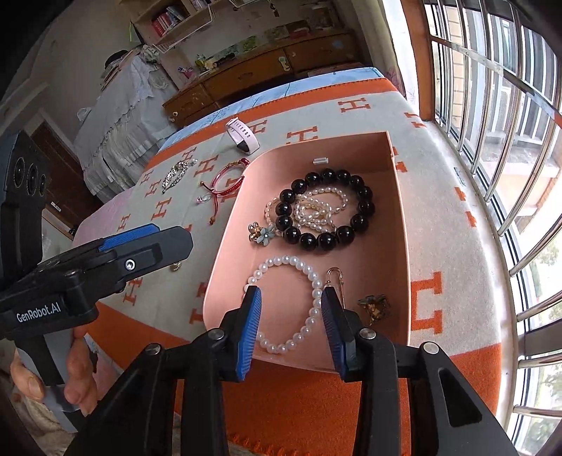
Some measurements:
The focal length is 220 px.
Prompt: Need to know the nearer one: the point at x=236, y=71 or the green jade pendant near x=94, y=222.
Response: not in the image

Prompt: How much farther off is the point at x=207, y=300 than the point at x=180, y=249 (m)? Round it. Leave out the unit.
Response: 0.03

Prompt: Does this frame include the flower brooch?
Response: yes

